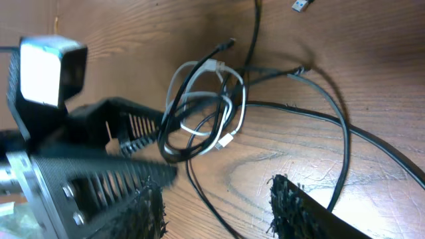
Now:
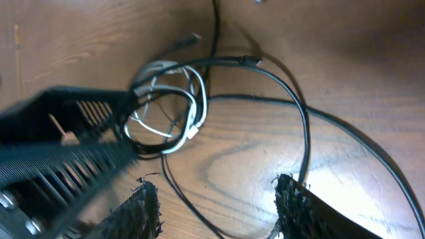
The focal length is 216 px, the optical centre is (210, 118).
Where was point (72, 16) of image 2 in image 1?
[110, 13]
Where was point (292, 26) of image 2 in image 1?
[334, 38]
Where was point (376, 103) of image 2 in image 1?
[422, 125]
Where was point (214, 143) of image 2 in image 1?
[240, 148]
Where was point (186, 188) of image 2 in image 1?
[208, 190]
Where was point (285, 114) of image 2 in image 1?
[318, 127]
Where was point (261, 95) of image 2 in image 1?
[295, 106]
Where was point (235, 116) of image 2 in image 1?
[265, 124]
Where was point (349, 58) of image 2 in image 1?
[395, 75]
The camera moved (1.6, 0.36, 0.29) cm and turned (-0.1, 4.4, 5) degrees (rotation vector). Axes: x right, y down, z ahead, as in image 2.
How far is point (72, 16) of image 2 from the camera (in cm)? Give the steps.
Same point in image 1: (110, 13)
Lens distortion: small
With the camera's turn undone = (110, 13) rotated by (0.1, -4.4, -5) degrees = (80, 18)
Disparity in x = 80 - 72 = 8 px, too small to triangulate
Estimated depth ≈ 50.1 cm
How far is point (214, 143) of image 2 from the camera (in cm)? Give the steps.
Same point in image 1: (240, 148)
Lens distortion: small
With the camera's turn undone = (240, 148) rotated by (0.1, -4.4, -5) degrees = (226, 145)
Disparity in x = 226 - 214 = 12 px
Pixels from centre = 226 - 210 = 16 px
Depth = (focal length * move right - pixels from centre * move ahead) / disparity = (216 * 1.6 - 16 * 0.29) / 12 = (345.6 - 4.64) / 12 = 340.96 / 12 = 28.4 cm
